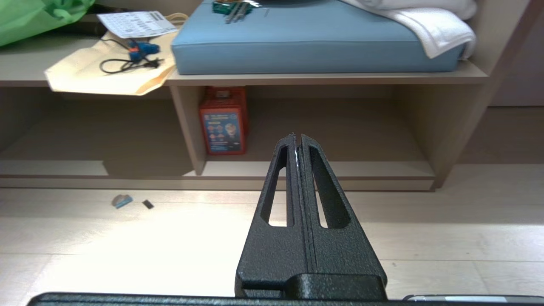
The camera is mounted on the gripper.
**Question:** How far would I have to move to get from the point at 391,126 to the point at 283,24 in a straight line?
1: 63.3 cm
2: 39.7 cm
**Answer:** 1: 63.3 cm

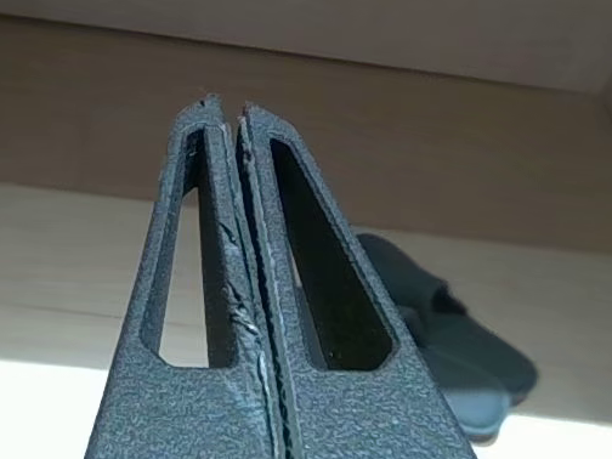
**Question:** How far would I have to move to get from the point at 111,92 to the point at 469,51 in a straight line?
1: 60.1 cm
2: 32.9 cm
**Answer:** 1: 60.1 cm

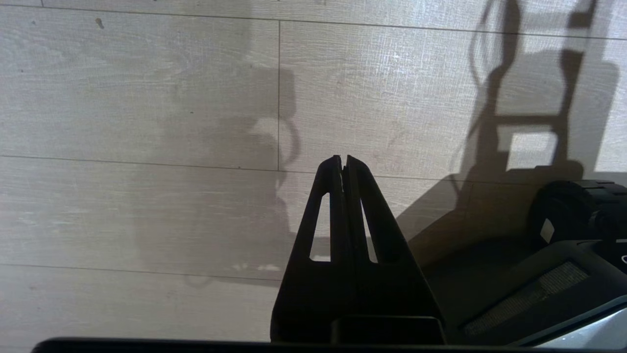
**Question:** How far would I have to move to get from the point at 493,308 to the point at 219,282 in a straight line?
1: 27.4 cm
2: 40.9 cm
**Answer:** 2: 40.9 cm

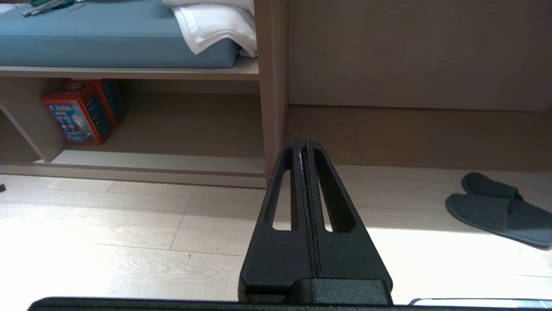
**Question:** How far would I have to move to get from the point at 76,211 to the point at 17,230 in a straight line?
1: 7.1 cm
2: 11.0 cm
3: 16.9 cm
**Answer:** 3: 16.9 cm

